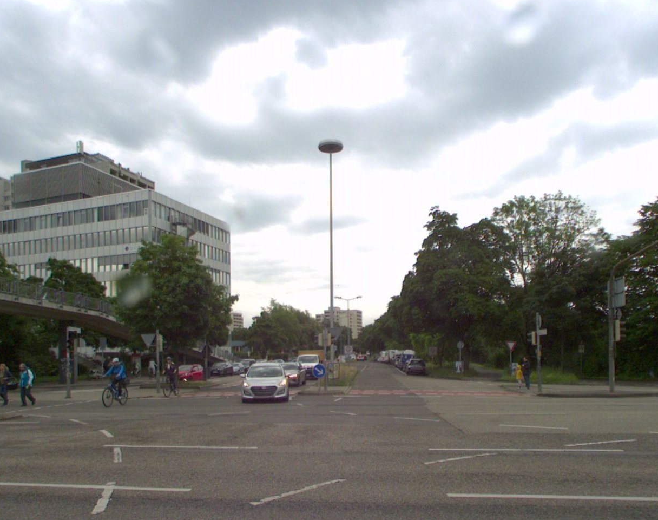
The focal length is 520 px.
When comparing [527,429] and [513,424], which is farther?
[513,424]

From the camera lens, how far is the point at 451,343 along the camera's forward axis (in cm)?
5176

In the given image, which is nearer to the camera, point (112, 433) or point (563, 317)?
point (112, 433)

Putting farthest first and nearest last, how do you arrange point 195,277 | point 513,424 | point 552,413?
point 195,277 > point 552,413 > point 513,424

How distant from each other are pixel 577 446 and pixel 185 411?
36.5 feet

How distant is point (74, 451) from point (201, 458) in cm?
239

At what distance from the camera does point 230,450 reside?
26.1ft

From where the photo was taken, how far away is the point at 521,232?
43062mm

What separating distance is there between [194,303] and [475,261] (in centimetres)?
2633

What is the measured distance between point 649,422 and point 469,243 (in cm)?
3539

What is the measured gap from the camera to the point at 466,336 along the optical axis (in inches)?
1697

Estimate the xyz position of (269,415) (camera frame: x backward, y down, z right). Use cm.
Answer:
(-1343, 408, -160)

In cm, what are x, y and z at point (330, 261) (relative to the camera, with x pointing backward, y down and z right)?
(-3154, 20, 3)

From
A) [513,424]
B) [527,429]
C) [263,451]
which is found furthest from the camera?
[513,424]

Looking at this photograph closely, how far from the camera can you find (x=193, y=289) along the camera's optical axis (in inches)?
1168

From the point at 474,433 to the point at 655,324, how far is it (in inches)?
1100

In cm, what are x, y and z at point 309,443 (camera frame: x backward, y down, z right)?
(-848, 305, -35)

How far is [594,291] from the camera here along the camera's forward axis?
125ft

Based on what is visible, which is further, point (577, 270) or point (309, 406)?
point (577, 270)

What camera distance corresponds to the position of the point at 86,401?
2079 centimetres

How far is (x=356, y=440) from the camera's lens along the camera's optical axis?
8.84 m

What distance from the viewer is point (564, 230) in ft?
139

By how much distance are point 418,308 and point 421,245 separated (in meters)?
6.09
